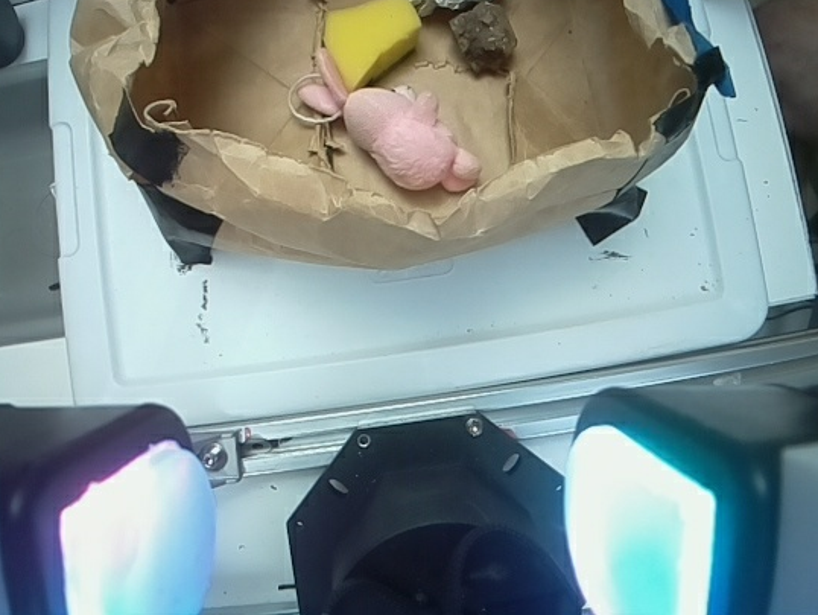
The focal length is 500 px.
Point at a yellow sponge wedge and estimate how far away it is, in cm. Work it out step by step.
Location: (371, 35)
Opposite edges: (329, 57), (415, 11)
Apparent size = sqrt((415 - 329)**2 + (57 - 11)**2) = 98 px
True size ~ 5.4 cm
Distance = focal length * true size / apparent size = 500 * 5.4 / 98 = 27.6 cm
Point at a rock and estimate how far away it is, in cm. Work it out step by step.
Location: (484, 35)
Opposite edges: (472, 9), (500, 72)
Apparent size = sqrt((500 - 472)**2 + (72 - 9)**2) = 69 px
True size ~ 3.9 cm
Distance = focal length * true size / apparent size = 500 * 3.9 / 69 = 28.3 cm
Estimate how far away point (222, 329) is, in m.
0.29
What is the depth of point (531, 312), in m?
0.28
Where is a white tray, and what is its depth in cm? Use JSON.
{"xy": [409, 320], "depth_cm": 28.5}
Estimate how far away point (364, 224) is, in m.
0.17
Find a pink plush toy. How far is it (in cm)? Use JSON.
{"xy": [409, 137], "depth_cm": 24.9}
